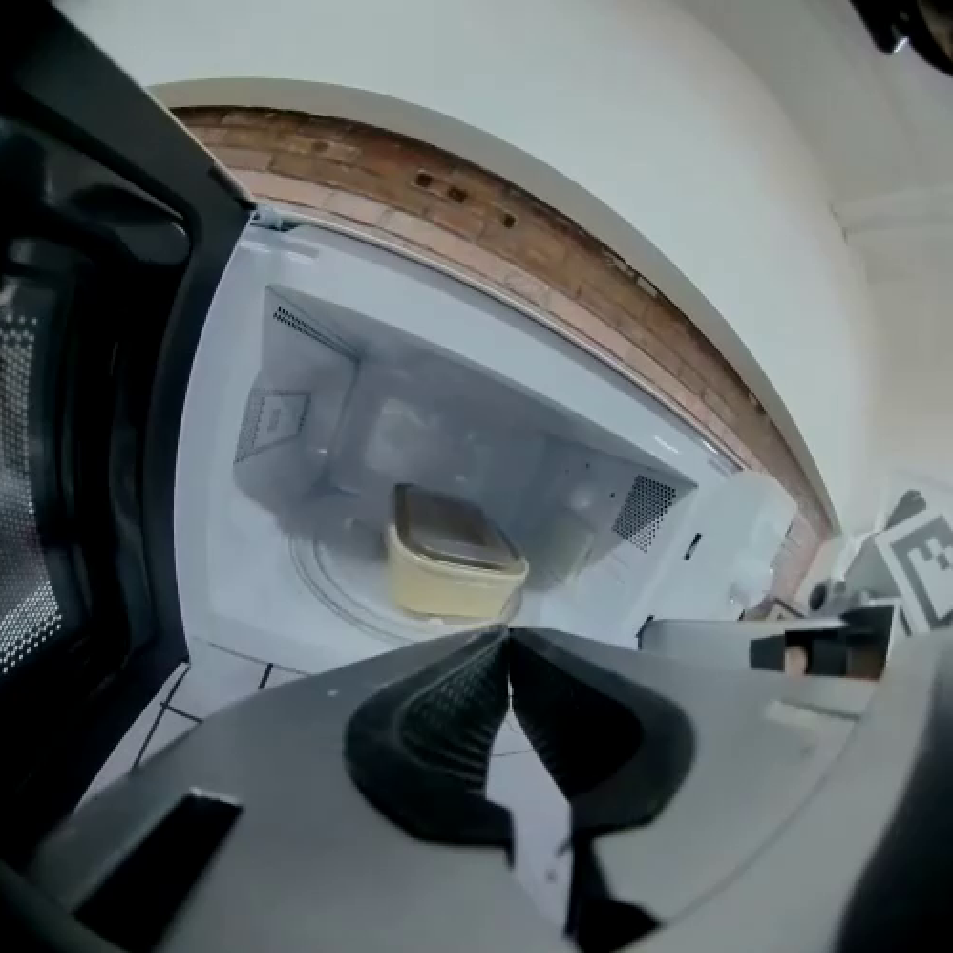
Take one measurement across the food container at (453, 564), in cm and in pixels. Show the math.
Real size ≈ 11.1 cm
Opposite edges: (387, 543), (528, 572)
Apparent size = √((528 - 387)² + (572 - 543)²) = 144 px
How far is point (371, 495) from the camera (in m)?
0.379
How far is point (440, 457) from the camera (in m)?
0.404
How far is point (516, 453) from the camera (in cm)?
42.9
